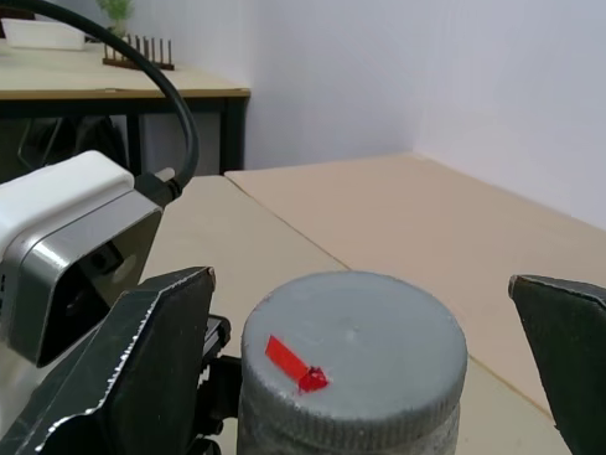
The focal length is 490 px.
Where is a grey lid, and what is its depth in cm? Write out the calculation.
Pixel: (387, 345)
Edge pixels: (243, 360), (466, 360)
Span in the image = 466 - 243 = 223 px
True span ≈ 4.5 cm
Depth = focal length · true span / span in the image = 490 · 4.5 / 223 = 9.9 cm
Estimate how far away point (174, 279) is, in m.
0.091
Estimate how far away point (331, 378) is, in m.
0.086
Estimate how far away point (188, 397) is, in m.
0.089
